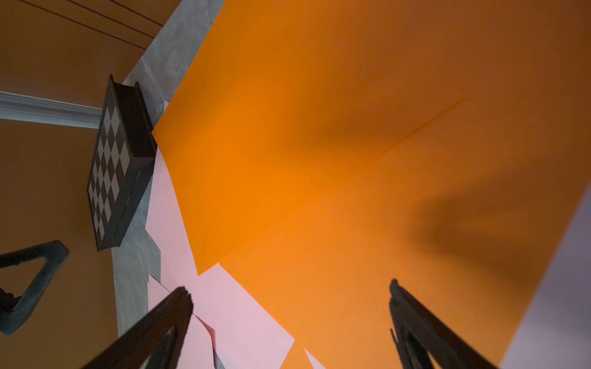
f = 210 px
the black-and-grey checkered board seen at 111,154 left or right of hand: left
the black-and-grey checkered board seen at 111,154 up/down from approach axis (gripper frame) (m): 0.035 down
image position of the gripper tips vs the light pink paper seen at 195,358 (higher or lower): higher
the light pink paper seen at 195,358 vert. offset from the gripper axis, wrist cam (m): 0.234 down
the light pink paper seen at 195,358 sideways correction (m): 0.126 to the left
